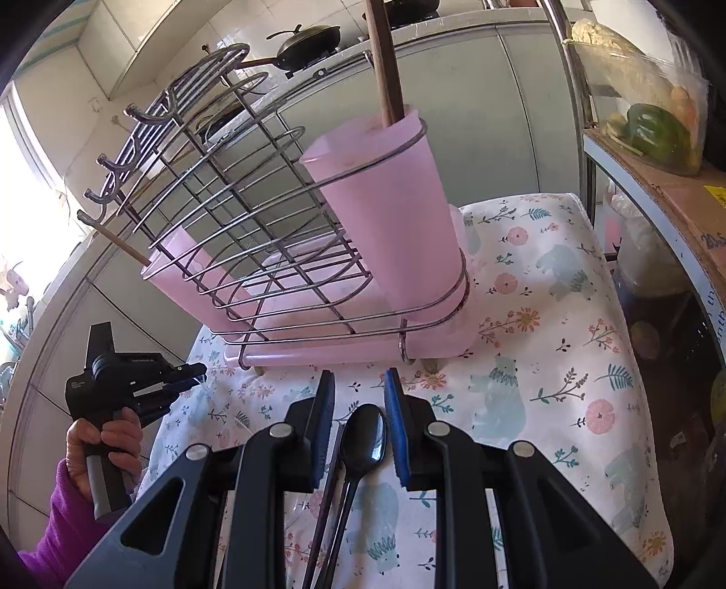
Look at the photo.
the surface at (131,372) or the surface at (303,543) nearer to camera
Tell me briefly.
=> I'd say the surface at (303,543).
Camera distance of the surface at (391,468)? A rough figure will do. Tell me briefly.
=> I'd say 170 mm.
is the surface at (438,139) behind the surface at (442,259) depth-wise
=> yes
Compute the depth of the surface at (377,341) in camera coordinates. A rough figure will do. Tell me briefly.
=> It's 202 mm away.
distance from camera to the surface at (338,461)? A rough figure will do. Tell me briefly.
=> About 185 mm.
